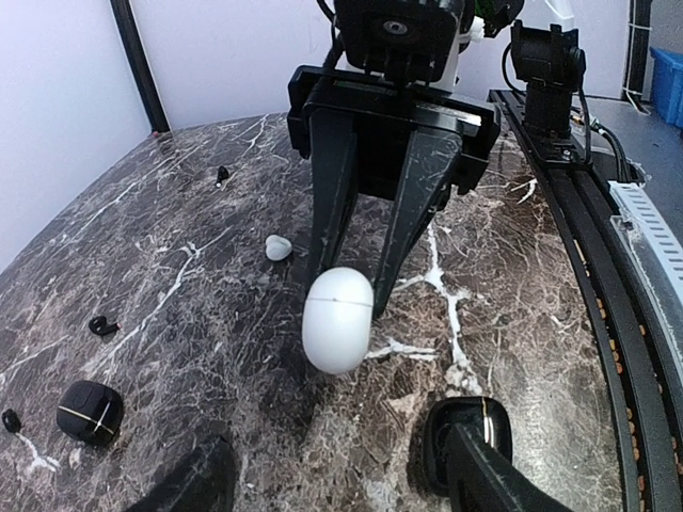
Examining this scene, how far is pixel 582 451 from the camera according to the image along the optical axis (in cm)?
14.4

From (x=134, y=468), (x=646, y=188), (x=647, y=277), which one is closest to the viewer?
(x=134, y=468)

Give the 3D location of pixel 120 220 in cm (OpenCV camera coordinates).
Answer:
(-27.9, -5.0, 42.4)

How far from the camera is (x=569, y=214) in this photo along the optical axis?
290mm

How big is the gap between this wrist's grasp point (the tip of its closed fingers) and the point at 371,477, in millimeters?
92

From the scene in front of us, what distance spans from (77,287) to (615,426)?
0.474 meters

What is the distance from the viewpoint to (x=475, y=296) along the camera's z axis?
0.241 metres

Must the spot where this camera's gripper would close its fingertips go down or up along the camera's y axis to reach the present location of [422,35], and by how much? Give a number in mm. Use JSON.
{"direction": "up", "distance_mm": 118}

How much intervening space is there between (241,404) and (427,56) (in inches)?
8.05

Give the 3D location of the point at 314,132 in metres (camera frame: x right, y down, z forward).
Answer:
(-0.008, -0.053, 0.148)

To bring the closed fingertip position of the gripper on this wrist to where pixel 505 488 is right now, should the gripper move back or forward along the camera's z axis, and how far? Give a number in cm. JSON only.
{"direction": "back", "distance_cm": 3.5}

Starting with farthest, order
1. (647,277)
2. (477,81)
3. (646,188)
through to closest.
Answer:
(477,81) > (646,188) > (647,277)

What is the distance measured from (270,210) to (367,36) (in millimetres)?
281

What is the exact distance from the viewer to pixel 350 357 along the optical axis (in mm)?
121

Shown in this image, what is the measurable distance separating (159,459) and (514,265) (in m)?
0.280

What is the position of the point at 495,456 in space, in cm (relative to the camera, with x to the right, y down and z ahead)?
(3.7, 4.5, 6.9)

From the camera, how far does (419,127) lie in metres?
0.142

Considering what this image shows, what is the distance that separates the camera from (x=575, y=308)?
0.214 metres

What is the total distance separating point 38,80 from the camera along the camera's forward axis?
44.5cm

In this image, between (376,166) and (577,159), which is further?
(577,159)

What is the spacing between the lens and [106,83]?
600mm

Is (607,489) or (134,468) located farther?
(134,468)

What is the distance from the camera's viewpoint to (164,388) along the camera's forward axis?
0.222m

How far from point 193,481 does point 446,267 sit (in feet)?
0.776

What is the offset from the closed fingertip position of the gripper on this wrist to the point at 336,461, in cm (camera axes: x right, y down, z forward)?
(0.0, 5.3, 8.0)

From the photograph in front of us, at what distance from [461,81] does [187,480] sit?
2.304 feet

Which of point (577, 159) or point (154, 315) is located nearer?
point (154, 315)
